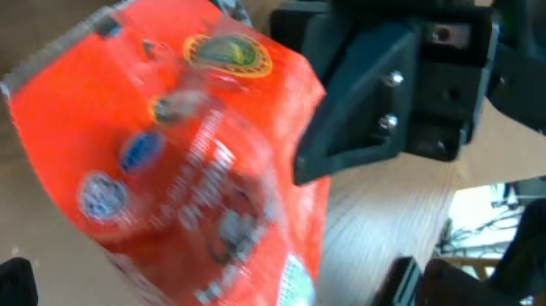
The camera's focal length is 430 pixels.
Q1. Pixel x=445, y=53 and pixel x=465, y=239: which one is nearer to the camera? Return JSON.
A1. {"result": "pixel x=445, y=53"}

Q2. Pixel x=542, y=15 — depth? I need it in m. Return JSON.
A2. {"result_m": 0.253}

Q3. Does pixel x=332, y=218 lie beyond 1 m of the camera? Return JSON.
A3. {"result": false}

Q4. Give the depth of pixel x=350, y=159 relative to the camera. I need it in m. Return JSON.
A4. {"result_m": 0.187}

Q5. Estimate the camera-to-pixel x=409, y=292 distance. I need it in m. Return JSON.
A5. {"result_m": 0.658}

